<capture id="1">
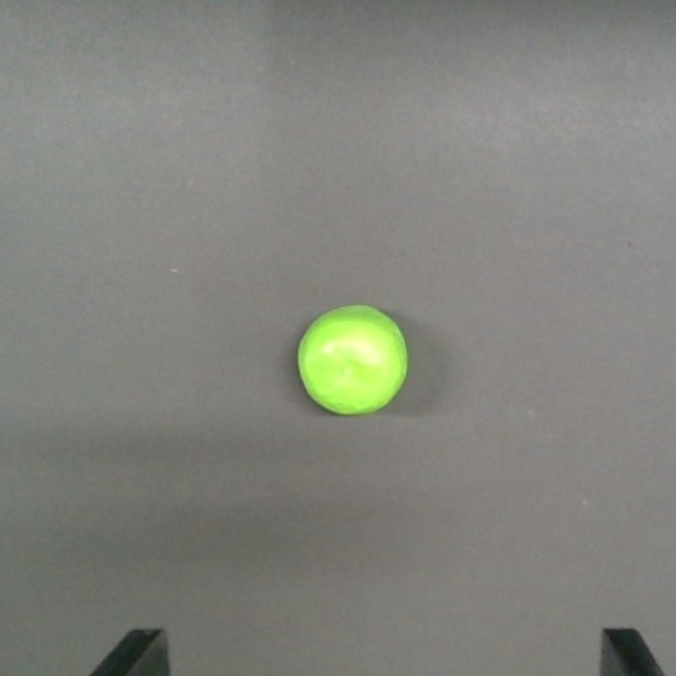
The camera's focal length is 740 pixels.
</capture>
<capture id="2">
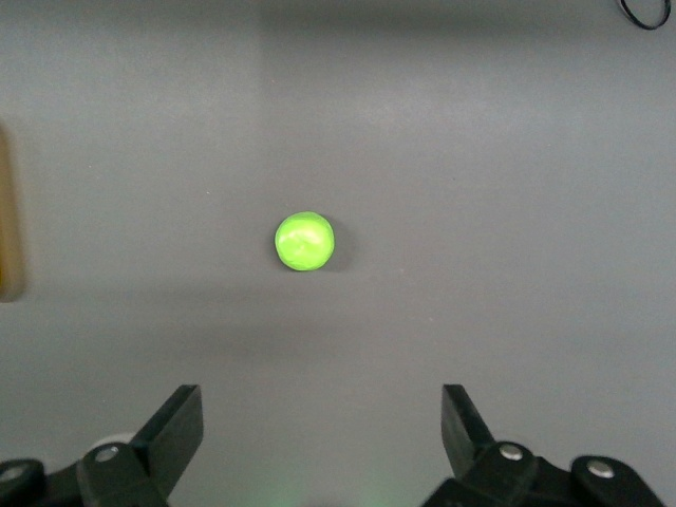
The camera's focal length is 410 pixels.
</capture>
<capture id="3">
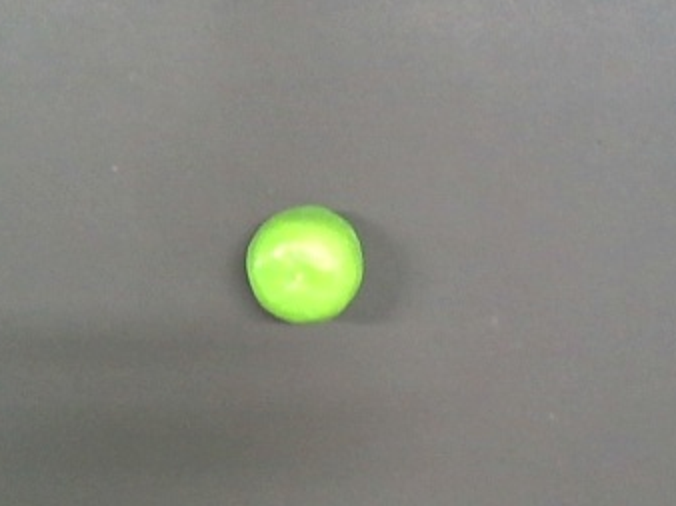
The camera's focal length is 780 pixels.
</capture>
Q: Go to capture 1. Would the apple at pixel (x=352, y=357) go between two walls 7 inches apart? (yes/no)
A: Yes.
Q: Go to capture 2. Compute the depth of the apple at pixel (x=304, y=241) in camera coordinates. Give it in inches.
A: Approx. 20.1 inches.
